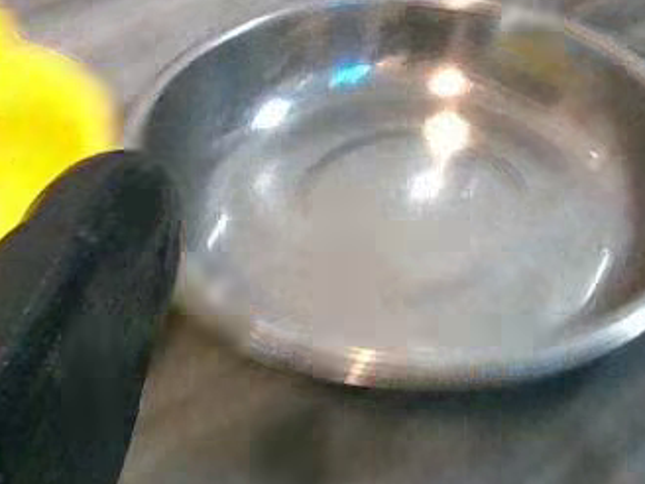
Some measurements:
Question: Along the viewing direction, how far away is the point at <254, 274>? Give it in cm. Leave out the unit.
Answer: 21.5

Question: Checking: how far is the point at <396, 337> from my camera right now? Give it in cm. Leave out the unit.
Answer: 20.2

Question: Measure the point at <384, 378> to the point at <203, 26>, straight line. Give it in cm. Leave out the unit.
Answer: 19.6

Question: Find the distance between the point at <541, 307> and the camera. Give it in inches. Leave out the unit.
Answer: 8.1

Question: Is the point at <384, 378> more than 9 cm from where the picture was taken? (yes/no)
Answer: yes

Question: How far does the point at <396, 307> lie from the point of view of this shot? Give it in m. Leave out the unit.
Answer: 0.210

